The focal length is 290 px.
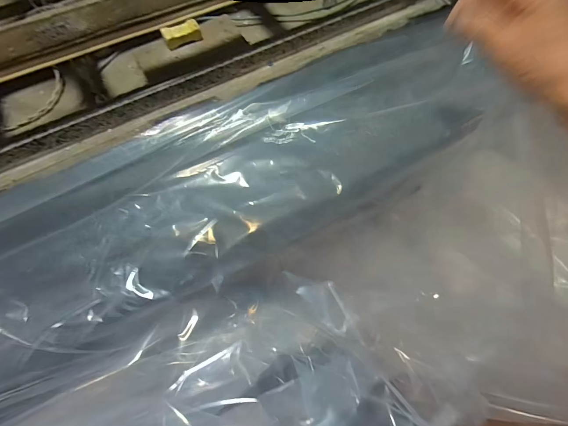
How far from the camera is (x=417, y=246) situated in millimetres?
579

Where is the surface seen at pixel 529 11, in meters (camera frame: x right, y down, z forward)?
(0.200, -0.164, 0.238)

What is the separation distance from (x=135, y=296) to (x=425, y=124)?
1.267 ft

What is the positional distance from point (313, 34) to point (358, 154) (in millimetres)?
194

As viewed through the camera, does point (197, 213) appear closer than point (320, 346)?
Yes

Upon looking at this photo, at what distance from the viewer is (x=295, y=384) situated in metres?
0.349

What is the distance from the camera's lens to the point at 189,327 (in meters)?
0.352

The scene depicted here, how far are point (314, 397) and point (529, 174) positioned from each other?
0.594m

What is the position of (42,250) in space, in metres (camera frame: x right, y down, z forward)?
(-0.242, 0.037, 0.294)

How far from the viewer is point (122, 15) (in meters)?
0.300

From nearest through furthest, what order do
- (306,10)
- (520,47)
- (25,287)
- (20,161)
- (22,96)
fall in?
(520,47) → (25,287) → (20,161) → (22,96) → (306,10)

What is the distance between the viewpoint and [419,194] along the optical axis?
585 millimetres

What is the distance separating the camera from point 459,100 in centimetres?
38.7

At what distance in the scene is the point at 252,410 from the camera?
32.7 cm

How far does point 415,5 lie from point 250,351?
571mm

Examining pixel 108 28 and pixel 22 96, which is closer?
pixel 108 28

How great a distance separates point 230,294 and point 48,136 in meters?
0.284

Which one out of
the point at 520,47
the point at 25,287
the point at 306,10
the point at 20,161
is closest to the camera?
the point at 520,47

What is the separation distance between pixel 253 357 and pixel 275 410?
6.1 centimetres

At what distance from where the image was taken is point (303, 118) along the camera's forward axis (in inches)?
14.38

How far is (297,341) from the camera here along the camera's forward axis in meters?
0.375

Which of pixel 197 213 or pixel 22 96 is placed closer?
pixel 197 213

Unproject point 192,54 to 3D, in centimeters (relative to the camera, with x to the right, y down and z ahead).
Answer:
(-12.5, -21.5, 39.8)
